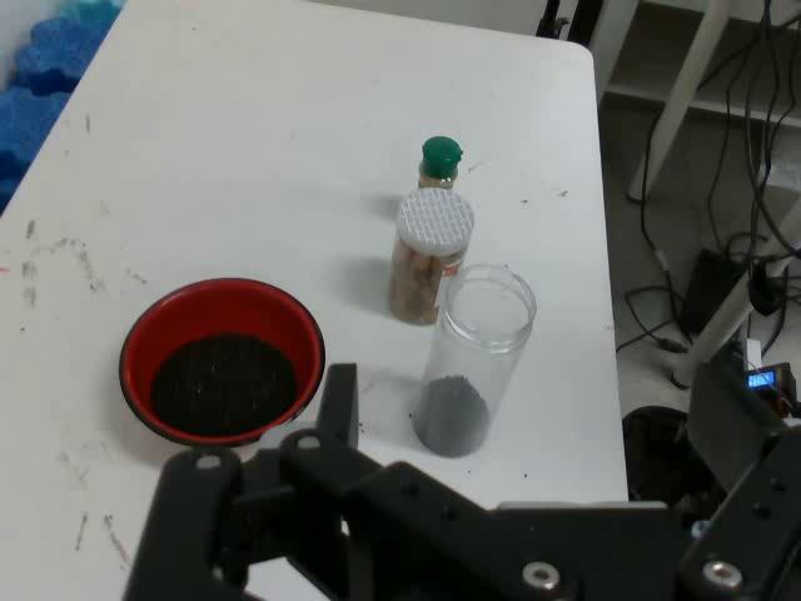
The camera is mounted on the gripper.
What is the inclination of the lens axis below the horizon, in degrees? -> 53
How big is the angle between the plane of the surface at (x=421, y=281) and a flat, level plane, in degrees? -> 85
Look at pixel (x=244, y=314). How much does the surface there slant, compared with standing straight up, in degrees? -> 23
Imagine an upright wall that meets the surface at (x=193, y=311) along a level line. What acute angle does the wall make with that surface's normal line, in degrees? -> 71
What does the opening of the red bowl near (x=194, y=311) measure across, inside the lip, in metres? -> 0.14
